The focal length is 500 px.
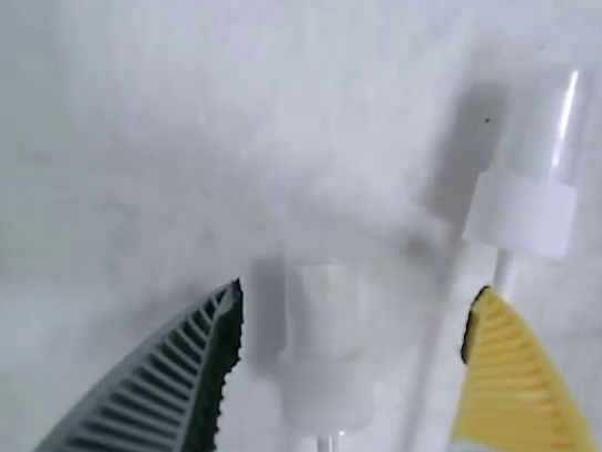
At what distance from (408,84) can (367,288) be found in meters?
0.054

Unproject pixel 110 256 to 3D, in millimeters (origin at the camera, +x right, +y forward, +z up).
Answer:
(-50, 131, -8)

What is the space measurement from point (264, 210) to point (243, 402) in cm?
5.2

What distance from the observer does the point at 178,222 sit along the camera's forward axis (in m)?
0.131

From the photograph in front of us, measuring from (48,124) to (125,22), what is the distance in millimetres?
33

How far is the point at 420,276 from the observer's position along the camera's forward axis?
0.133 meters

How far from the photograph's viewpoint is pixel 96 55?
12.7 centimetres

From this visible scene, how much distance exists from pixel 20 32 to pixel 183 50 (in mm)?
42

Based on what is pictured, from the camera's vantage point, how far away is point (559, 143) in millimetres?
130

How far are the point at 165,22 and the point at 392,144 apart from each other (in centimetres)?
6.5

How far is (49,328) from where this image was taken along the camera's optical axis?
0.433 ft

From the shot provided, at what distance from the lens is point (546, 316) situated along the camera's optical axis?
134 mm

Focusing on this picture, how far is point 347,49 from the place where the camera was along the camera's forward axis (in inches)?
5.03

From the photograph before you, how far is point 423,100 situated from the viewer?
5.08 inches

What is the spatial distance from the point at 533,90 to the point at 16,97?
5.19 inches

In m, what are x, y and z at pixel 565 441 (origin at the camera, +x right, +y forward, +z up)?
(0.042, 0.082, -0.034)

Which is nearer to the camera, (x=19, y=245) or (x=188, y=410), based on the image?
(x=188, y=410)

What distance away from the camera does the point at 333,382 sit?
129 millimetres

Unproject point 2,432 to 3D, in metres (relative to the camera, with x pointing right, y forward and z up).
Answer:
(-0.080, 0.134, -0.056)

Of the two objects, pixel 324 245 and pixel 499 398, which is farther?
pixel 324 245
